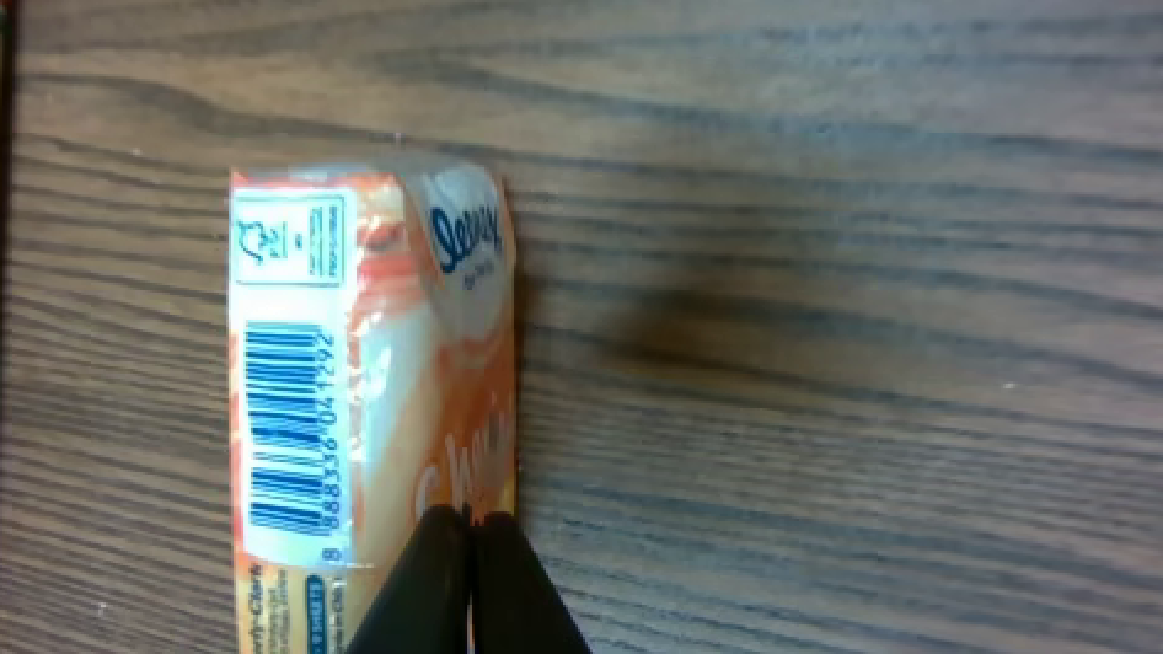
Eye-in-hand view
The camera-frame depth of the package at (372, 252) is 3.6 inches.
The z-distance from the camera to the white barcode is 3.7 inches.
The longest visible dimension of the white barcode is 1.1 inches.
